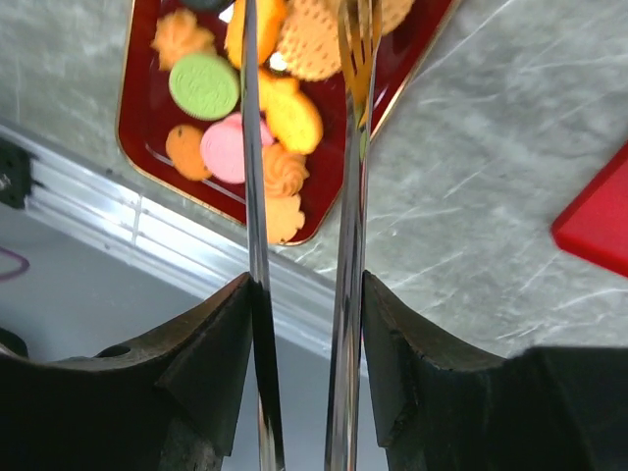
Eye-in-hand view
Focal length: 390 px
Seen from the wrist camera, is moving the round golden cookie at (308, 36) toward the tray at (149, 113) a move to the right or to the left? left
Seen in this image, does the orange flower cookie at (180, 38) lie left or right of the gripper? left
In image coordinates, must the orange flower cookie at (180, 38) move up or down to reach the tray at (149, 113)? down
In image coordinates, must the round golden cookie at (308, 36) move up or down to reach the tray at (149, 113)? down
